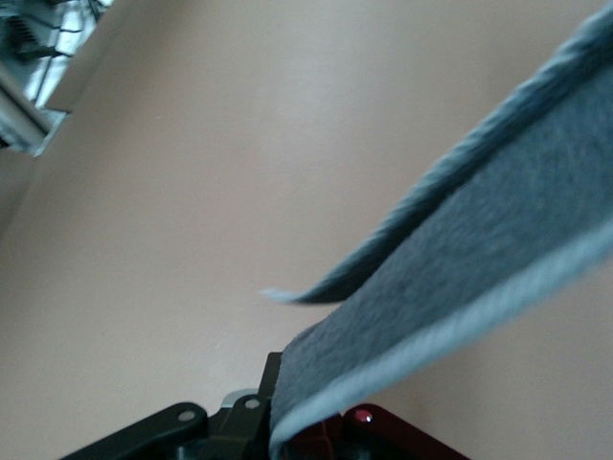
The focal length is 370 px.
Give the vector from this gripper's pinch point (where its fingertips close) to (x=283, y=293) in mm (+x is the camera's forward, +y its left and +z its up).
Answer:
(212, 15, 2)

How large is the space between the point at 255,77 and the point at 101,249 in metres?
0.297

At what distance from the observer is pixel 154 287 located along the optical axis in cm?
38.1

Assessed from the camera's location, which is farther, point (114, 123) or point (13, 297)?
point (114, 123)

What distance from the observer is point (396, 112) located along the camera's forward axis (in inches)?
18.96

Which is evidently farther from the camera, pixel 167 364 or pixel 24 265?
pixel 24 265

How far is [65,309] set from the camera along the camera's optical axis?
0.371 meters

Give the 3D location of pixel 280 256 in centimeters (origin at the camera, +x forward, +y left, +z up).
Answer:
(39.6, 3.1, -2.4)

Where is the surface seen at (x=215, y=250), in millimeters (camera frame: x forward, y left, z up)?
(398, 101, -18)

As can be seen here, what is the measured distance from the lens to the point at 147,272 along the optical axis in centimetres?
38.8

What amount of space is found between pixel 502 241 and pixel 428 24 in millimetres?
576

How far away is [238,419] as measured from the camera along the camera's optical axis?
109 mm

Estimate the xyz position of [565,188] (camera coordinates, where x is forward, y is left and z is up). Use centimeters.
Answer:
(9.2, -6.4, 1.1)

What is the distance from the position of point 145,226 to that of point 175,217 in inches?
1.36

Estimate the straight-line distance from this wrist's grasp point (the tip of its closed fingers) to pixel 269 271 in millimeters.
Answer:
228

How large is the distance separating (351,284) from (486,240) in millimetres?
118

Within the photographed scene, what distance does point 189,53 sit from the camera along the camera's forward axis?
52.6 centimetres

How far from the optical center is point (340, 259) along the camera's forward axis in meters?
0.395

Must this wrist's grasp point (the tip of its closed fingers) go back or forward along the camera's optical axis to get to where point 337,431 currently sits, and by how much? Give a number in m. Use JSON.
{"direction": "back", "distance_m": 0.053}

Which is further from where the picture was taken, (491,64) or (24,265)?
(491,64)

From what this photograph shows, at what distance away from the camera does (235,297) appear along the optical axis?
0.377 metres

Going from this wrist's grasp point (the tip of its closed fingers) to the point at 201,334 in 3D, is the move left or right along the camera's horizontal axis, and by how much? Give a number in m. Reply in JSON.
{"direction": "left", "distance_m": 0.095}

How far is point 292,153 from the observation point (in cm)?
45.3

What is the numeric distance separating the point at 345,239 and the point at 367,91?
0.221 m

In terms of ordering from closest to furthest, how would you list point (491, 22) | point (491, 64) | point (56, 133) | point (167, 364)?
point (167, 364) < point (56, 133) < point (491, 64) < point (491, 22)

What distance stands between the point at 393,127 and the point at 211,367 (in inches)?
13.77

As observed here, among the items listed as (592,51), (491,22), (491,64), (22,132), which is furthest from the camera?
(491,22)
